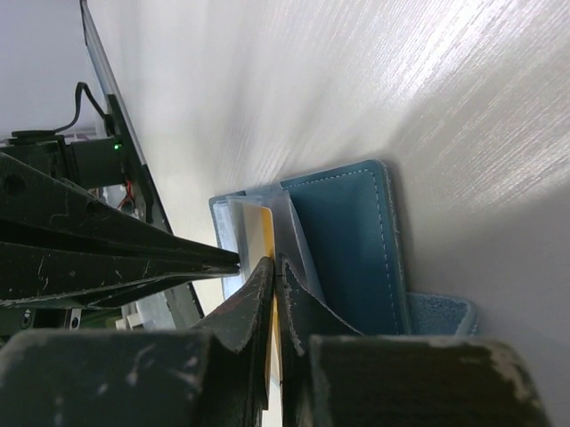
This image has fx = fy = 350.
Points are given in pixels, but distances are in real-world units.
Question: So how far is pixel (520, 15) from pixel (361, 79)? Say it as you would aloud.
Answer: four centimetres

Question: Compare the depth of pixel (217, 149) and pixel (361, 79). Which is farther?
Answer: pixel (217, 149)

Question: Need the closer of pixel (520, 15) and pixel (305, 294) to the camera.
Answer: pixel (520, 15)

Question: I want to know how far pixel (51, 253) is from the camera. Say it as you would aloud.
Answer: thirteen centimetres

